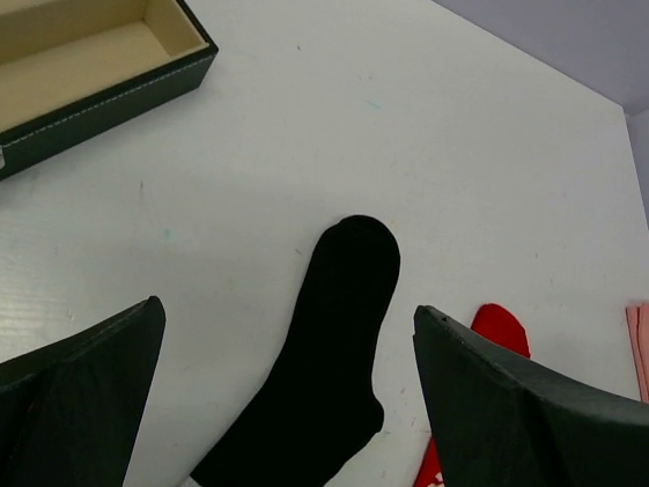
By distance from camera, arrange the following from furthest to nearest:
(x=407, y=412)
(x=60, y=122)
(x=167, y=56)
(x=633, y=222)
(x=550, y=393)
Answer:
(x=633, y=222)
(x=407, y=412)
(x=167, y=56)
(x=60, y=122)
(x=550, y=393)

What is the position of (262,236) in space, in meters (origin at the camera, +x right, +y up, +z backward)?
(-0.048, 0.005, -0.349)

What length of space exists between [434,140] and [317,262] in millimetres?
217

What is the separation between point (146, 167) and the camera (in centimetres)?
31.4

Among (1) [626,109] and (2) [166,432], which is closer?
(2) [166,432]

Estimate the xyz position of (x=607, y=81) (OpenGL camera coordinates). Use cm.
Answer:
(43.1, 24.6, -71.1)

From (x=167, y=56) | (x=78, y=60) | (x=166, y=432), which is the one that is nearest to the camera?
(x=166, y=432)

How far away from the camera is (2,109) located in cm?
27.1

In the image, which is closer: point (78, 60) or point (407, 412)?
point (78, 60)

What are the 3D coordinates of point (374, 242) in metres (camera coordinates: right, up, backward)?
(0.041, 0.001, -0.384)

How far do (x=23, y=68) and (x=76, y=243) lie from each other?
0.118 m

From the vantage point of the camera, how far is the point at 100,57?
0.312 meters

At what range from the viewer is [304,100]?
0.407 m

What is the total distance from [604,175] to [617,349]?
0.839ft

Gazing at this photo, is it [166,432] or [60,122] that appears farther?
[166,432]

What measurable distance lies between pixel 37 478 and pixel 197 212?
0.852 feet

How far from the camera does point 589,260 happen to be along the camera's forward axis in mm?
593

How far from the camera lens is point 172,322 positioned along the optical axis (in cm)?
29.7

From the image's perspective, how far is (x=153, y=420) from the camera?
274mm

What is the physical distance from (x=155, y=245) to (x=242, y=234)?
0.213 ft

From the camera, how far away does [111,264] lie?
286 mm

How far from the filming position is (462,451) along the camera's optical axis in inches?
4.02

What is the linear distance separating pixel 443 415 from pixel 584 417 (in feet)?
0.190
